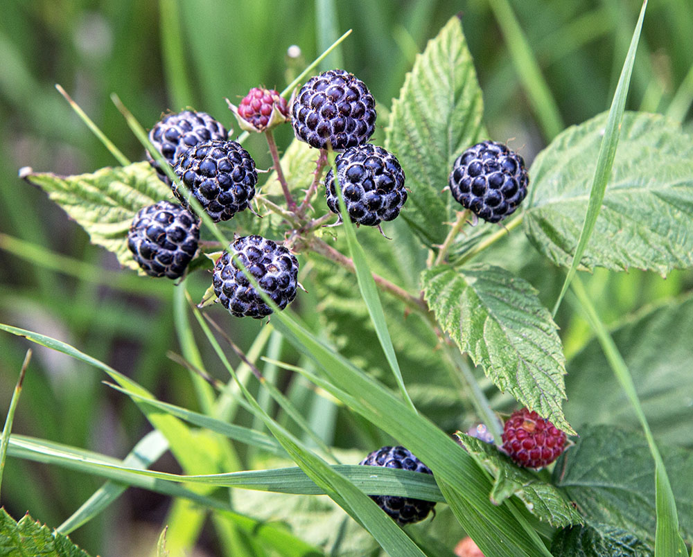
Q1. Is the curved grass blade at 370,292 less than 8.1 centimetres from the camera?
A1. No.

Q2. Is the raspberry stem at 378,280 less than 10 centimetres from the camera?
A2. No.

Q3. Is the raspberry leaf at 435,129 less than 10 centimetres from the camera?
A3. No.

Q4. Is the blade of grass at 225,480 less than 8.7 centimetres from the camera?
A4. No.

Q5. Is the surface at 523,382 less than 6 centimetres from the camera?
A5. No.

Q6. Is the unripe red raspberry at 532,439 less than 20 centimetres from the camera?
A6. Yes.

